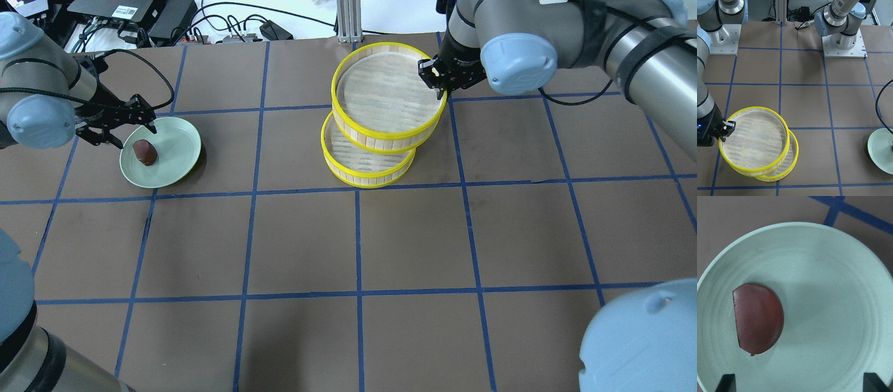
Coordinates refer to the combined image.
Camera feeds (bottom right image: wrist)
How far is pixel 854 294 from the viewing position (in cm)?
25.6

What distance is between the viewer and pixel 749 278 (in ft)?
0.79

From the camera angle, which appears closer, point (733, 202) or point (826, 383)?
point (733, 202)

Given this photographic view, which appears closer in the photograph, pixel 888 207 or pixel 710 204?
pixel 710 204

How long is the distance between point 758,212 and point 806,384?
178 millimetres

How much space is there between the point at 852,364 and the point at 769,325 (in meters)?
0.10

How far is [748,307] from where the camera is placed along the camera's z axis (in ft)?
0.72

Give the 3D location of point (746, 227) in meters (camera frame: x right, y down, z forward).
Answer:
(-0.047, -0.065, 0.240)

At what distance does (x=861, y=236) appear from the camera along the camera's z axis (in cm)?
25.4

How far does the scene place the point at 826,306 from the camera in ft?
0.83

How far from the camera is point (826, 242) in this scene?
0.24m

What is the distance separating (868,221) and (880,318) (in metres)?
0.10

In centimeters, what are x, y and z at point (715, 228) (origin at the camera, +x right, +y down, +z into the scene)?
(-7.6, -6.3, 23.6)

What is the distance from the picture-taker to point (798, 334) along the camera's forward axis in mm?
252

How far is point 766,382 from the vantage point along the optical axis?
252 millimetres

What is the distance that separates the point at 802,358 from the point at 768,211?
14.9cm
